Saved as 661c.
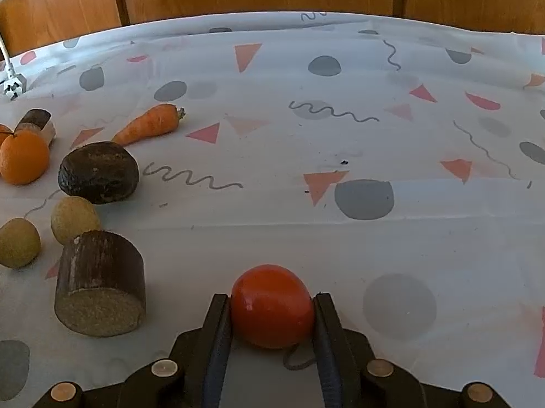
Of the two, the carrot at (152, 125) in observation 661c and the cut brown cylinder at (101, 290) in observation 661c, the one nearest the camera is the cut brown cylinder.
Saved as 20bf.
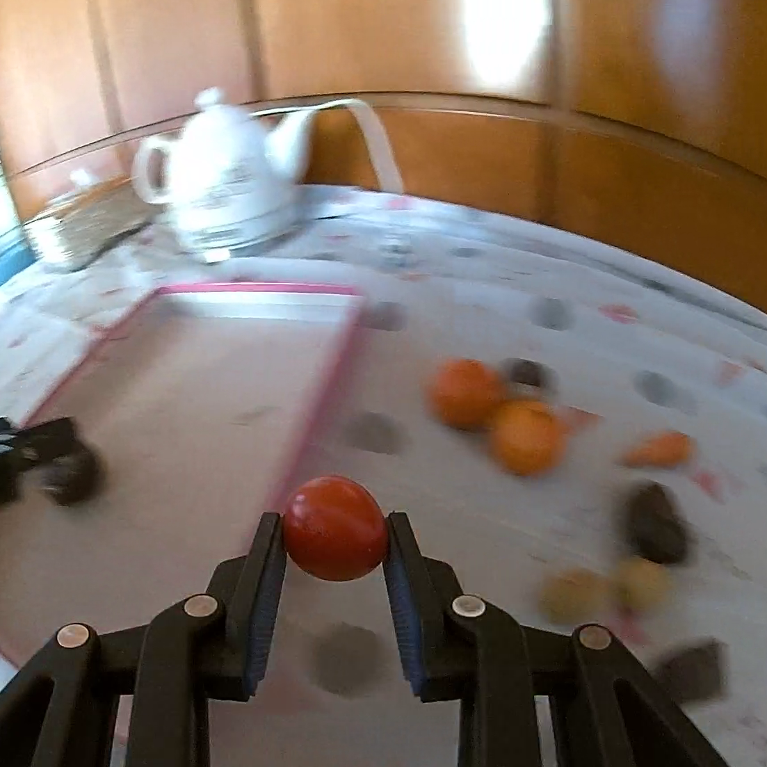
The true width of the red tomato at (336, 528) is 0.027 m.
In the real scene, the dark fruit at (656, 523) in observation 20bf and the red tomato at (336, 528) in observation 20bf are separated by 0.160 m, point to point.
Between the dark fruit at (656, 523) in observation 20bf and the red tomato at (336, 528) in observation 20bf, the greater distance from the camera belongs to the dark fruit.
